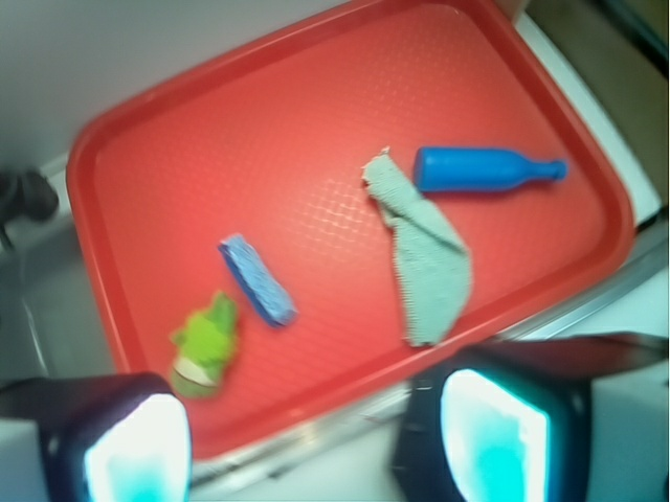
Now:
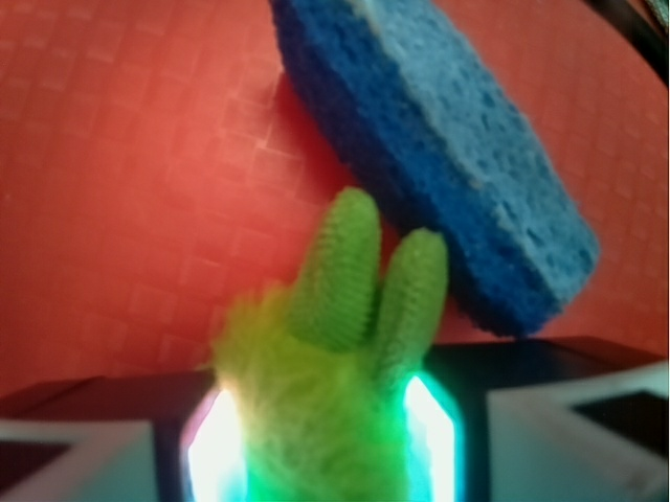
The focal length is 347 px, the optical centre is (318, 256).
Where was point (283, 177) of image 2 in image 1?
[231, 282]
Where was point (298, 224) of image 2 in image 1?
[233, 295]
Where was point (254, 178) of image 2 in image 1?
[224, 282]
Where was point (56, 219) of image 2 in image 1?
[175, 288]
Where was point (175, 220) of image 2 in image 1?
[203, 291]
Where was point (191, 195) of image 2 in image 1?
[208, 285]
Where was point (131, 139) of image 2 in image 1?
[196, 270]
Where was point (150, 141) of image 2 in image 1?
[200, 271]
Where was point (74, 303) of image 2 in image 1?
[176, 310]
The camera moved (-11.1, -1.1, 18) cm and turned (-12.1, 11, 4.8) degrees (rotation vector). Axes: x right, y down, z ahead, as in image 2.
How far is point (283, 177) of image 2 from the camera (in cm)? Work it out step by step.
Same point in image 1: (231, 282)
Lens distortion: small
Without the rotation = (231, 282) rotated by (12.1, -11, -4.8) degrees = (154, 218)
Disparity in x = 154 - 283 = -129 px
Pixels from centre = 154 - 318 = -164 px
Depth = (focal length * move right - pixels from centre * move ahead) / disparity = (347 * (-11.1) - (-164) * 18) / (-129) = (-3851.7 - (-2952)) / (-129) = -899.7 / (-129) = 7.0 cm
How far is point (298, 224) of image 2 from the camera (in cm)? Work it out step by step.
Same point in image 1: (233, 295)
Lens distortion: small
Without the rotation = (233, 295) rotated by (12.1, -11, -4.8) degrees = (159, 232)
Disparity in x = 159 - 298 = -139 px
Pixels from centre = 159 - 318 = -159 px
Depth = (focal length * move right - pixels from centre * move ahead) / disparity = (347 * (-11.1) - (-159) * 18) / (-139) = (-3851.7 - (-2862)) / (-139) = -989.7 / (-139) = 7.1 cm
